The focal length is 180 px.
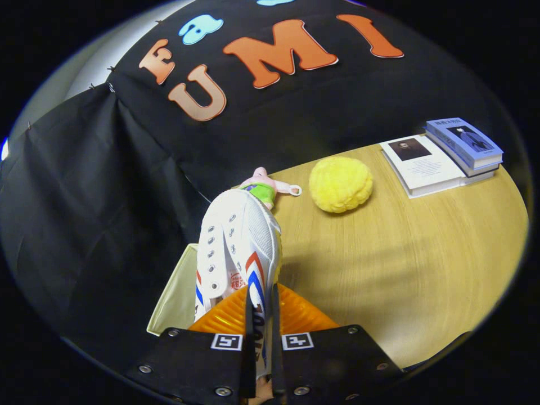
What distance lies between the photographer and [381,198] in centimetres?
41.2

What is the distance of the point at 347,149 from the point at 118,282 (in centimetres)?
131.6

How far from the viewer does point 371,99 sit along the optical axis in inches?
20.41

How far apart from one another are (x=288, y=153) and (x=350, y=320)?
0.78 metres

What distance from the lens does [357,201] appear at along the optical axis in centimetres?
39.8

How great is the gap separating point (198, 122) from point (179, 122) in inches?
5.13

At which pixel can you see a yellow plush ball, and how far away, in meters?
(340, 183), 0.390 meters

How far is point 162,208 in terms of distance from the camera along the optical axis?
0.95 metres

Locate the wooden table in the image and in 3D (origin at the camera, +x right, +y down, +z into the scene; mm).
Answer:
(404, 264), at (257, 131, 262)

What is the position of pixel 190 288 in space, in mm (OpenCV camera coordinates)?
(-174, 216, 340)

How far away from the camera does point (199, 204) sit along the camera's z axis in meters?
1.12

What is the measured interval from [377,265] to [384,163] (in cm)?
37.9

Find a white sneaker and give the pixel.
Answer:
[236,247]

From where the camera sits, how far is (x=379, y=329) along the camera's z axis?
7.53 inches

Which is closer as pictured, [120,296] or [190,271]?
[190,271]

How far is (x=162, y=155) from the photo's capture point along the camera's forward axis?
968 millimetres

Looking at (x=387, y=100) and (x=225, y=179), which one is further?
(x=225, y=179)

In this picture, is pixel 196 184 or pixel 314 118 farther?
pixel 196 184

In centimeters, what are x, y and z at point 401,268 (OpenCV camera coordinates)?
(25.0, 13.8, 26.0)

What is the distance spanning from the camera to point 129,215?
77.3 centimetres
